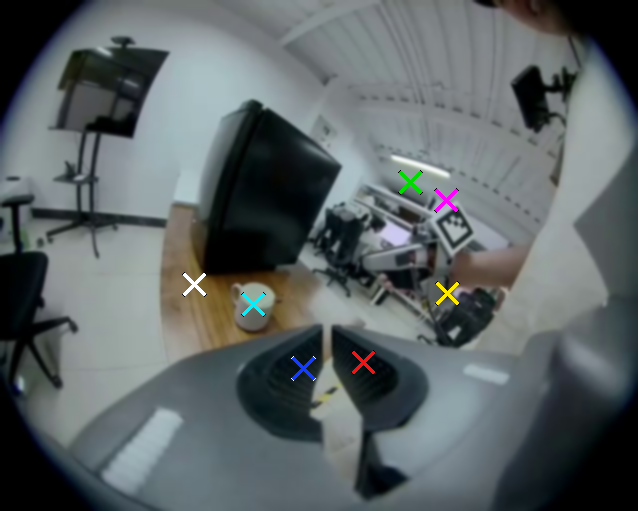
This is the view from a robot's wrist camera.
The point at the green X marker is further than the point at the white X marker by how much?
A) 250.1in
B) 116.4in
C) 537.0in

B

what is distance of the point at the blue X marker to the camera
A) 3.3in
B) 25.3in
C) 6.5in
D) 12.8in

A

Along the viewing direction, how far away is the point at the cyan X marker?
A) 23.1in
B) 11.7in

B

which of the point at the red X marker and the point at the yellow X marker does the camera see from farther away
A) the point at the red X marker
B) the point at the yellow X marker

B

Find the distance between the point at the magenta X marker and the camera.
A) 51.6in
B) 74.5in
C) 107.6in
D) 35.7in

C

